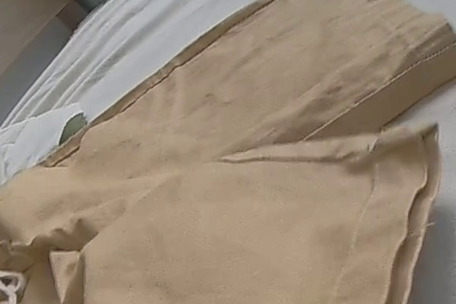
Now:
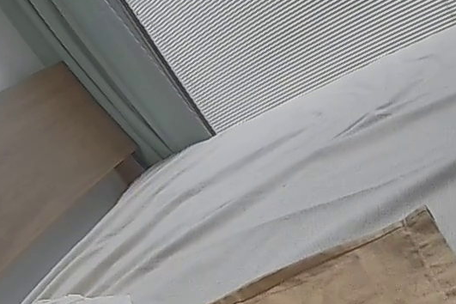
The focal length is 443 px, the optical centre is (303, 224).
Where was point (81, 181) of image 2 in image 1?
[25, 32]
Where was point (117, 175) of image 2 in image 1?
[60, 21]
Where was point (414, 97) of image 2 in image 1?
out of view
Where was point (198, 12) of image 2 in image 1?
out of view
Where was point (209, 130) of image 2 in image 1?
out of view
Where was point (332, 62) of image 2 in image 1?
out of view
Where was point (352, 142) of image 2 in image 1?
out of view
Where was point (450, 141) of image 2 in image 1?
out of view
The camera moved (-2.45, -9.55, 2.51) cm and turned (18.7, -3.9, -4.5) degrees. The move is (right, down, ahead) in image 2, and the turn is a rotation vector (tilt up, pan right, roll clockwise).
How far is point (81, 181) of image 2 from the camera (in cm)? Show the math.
Match in image 1: (25, 32)
Lens distortion: too large to triangulate
Estimated depth ≈ 124.1 cm
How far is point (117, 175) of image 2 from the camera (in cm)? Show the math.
Match in image 1: (60, 21)
Lens distortion: too large to triangulate
Estimated depth ≈ 143.5 cm
